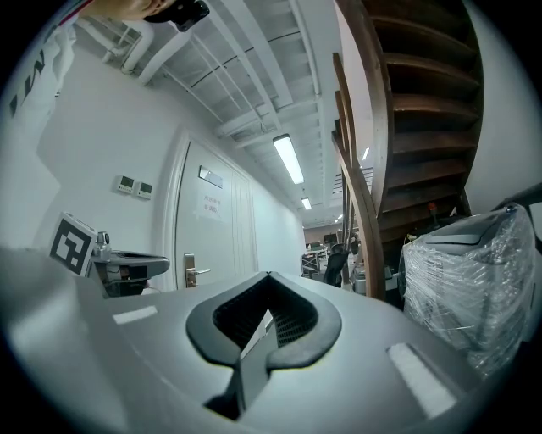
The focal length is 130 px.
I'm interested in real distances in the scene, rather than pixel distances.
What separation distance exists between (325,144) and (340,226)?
3441mm

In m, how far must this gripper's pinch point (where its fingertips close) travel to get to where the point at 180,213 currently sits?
0.84

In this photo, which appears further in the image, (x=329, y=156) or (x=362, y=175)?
(x=329, y=156)

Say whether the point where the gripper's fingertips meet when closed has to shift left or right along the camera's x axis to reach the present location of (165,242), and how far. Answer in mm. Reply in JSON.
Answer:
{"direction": "left", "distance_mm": 574}

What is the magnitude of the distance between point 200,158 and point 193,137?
0.18 meters

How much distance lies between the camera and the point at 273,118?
1015 millimetres

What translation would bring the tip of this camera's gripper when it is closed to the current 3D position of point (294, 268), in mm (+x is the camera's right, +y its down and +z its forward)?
(583, 1265, 2827)

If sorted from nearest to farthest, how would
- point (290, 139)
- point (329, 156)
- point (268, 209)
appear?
point (290, 139) < point (329, 156) < point (268, 209)

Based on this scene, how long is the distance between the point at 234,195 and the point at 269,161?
1.11m

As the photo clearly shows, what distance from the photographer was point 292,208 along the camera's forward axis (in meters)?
3.87

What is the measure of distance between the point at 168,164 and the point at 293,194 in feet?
10.46

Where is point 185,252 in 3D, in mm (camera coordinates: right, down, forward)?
(-529, 239, 698)

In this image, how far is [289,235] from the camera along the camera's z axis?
3018mm

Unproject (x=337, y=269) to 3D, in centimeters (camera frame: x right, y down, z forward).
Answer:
(102.3, 84.4, 173.6)

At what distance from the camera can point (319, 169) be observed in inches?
95.85

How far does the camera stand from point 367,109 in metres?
1.15

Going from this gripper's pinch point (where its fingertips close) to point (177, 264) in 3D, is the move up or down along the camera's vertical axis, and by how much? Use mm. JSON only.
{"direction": "down", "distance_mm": 247}

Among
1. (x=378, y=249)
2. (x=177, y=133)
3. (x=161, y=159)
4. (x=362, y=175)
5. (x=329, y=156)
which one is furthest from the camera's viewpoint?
(x=329, y=156)

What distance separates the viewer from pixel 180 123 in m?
0.76

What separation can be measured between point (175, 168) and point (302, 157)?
1.88 m

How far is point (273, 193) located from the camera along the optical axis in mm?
2576

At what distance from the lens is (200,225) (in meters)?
0.85

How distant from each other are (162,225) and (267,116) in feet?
3.96

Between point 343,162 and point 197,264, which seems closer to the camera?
point 197,264

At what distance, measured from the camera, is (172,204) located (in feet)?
2.18

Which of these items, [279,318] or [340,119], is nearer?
[279,318]

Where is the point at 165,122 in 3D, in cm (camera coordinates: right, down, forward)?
(-74.5, -65.0, 63.6)
